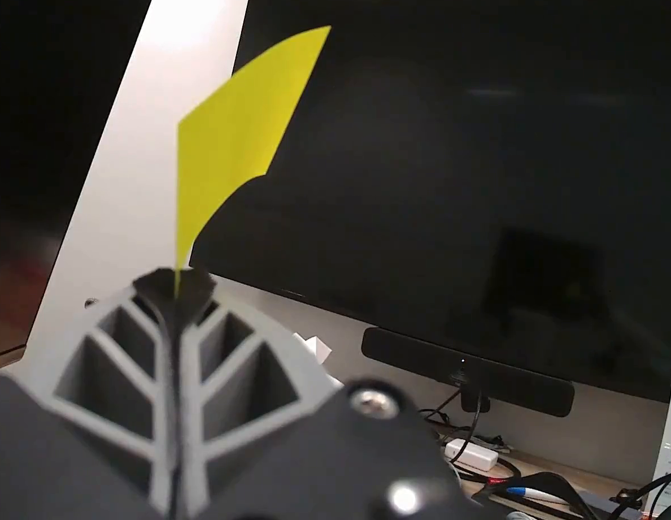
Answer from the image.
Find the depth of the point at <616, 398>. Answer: approximately 134.0 cm
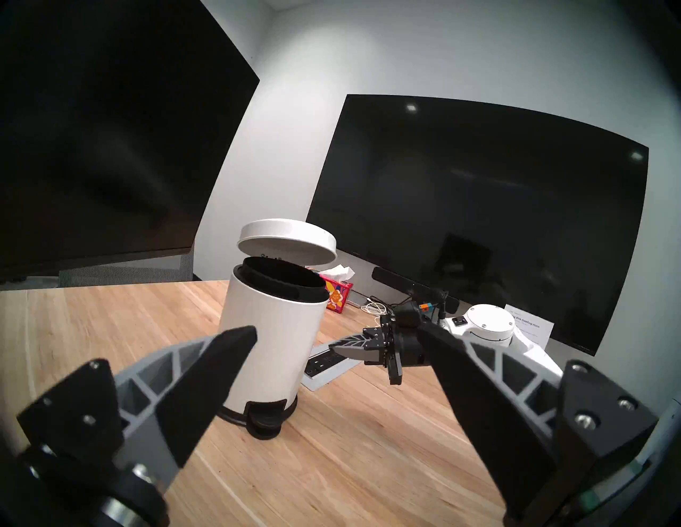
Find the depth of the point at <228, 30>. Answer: approximately 201.8 cm
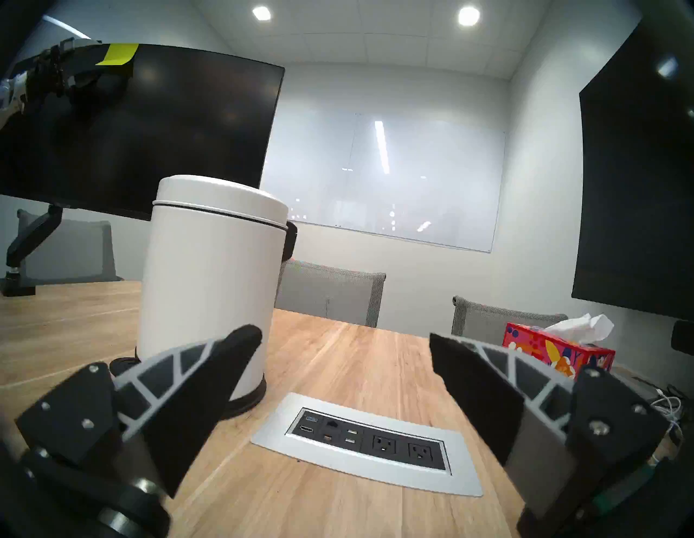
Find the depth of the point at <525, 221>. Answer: approximately 180.6 cm
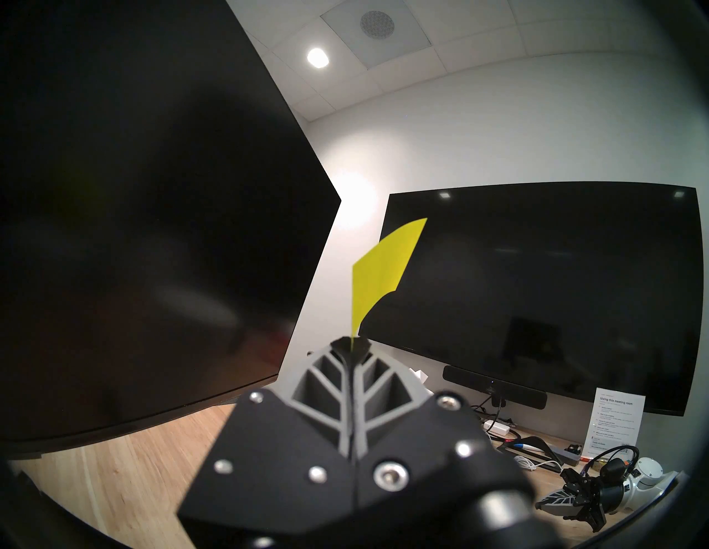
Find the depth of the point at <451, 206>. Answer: approximately 147.7 cm
